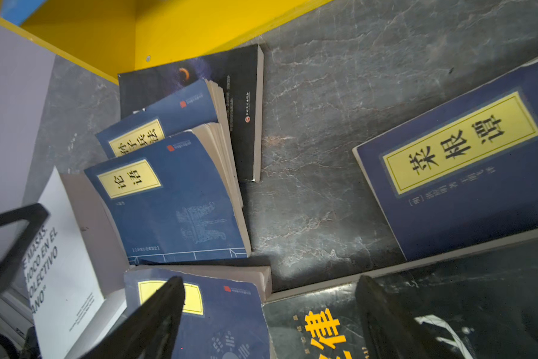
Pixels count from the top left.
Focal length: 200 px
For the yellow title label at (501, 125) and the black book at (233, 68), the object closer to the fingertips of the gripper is the yellow title label.
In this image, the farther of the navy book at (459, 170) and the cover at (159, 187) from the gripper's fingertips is the cover.
